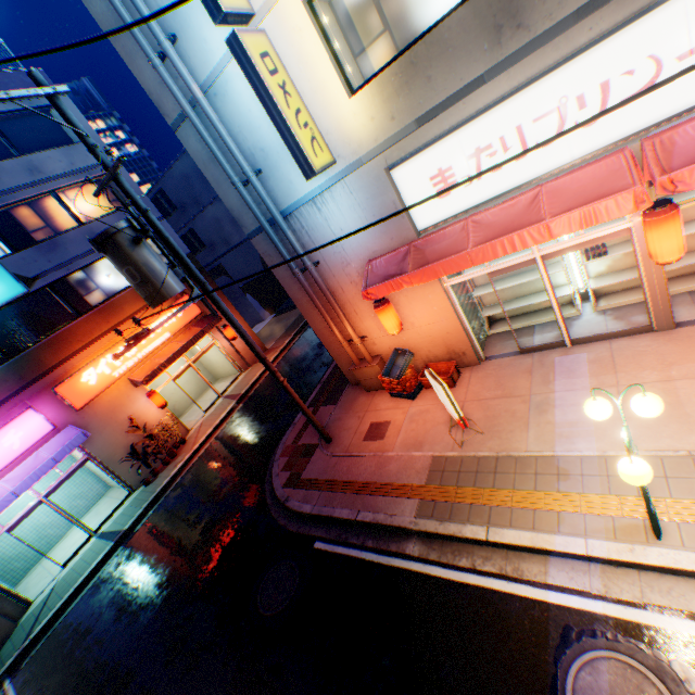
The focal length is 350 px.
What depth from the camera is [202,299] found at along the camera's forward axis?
8047 millimetres

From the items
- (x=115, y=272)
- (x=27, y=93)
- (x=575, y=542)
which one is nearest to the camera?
(x=575, y=542)

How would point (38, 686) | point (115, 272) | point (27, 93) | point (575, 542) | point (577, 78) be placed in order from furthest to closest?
1. point (115, 272)
2. point (38, 686)
3. point (27, 93)
4. point (577, 78)
5. point (575, 542)

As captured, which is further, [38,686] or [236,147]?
[38,686]

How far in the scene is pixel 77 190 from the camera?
50.7 feet

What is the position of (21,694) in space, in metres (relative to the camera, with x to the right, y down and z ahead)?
(-8.34, 8.87, 8.88)

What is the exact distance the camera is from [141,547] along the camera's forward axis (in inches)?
446

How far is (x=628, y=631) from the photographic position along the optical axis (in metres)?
4.16

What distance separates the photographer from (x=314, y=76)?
21.7 feet

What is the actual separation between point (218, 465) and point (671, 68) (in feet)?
49.1

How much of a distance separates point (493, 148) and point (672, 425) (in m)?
5.54

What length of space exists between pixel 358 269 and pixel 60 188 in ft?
46.9

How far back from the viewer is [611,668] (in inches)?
157

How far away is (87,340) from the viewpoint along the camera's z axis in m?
14.1

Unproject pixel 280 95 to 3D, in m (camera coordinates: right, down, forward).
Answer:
(-1.24, -4.68, 6.44)

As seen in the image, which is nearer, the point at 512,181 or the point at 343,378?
the point at 512,181

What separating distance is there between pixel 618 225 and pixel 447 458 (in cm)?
544

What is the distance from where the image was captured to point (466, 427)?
23.2 feet

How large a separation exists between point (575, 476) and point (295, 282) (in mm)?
7891

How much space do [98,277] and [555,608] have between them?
1874cm

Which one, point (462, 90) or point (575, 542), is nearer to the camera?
point (575, 542)

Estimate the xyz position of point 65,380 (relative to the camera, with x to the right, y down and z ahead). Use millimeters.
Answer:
(-10859, 1276, 13391)

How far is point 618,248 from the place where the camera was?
7.72 m
